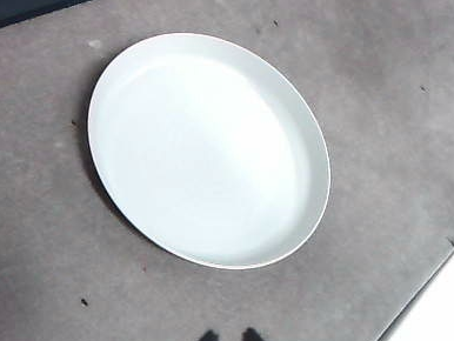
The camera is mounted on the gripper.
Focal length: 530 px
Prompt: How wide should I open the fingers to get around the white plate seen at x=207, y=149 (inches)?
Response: Around 7.4 inches, I'd say.

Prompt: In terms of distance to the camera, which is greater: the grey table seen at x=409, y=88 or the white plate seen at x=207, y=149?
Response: That would be the grey table.

